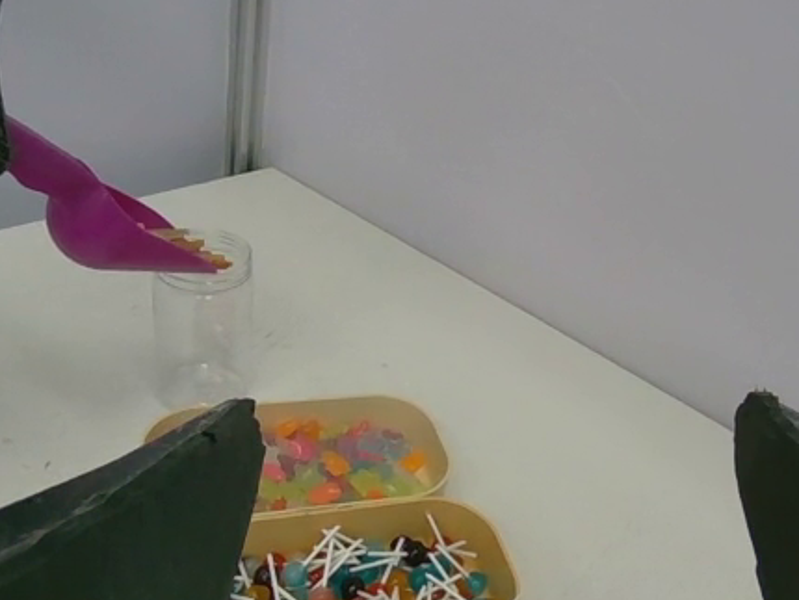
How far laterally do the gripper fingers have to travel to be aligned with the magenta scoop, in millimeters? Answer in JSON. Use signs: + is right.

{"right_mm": -210}

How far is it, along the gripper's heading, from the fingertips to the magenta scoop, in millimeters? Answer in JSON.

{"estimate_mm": 227}

